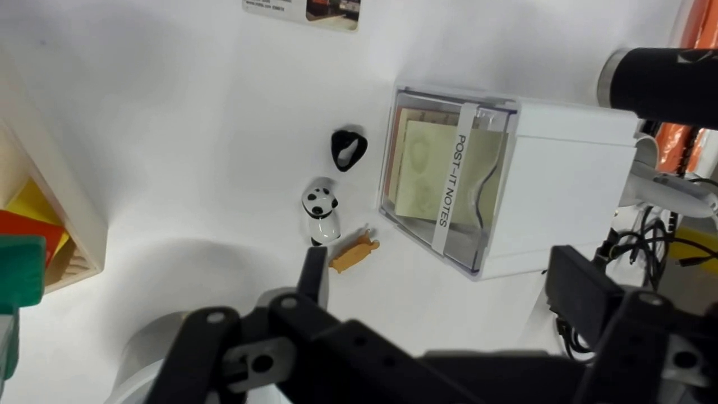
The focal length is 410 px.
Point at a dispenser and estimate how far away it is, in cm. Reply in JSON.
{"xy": [505, 185], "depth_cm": 23.1}
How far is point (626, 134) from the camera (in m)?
0.267
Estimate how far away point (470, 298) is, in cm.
47.2
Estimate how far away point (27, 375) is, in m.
0.290
